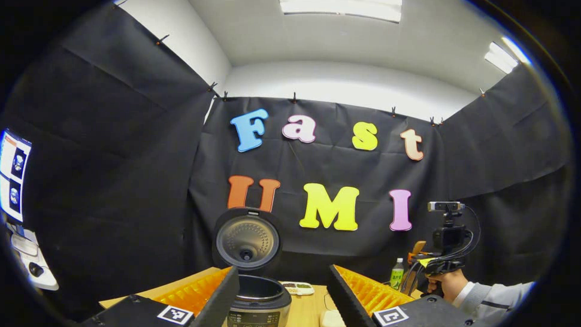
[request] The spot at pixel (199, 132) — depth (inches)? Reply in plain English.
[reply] From where the picture was taken, the spot at pixel (199, 132) is about 47.4in away.
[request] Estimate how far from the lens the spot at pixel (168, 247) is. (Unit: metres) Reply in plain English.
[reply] The z-distance from the camera to the spot at pixel (168, 247) is 0.849m.
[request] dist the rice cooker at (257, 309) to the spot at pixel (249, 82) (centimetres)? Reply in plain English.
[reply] The rice cooker at (257, 309) and the spot at pixel (249, 82) are 214.7cm apart.
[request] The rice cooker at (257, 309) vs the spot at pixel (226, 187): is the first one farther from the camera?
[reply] No
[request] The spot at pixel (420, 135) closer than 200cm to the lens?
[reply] Yes
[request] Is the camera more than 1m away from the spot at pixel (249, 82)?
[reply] Yes
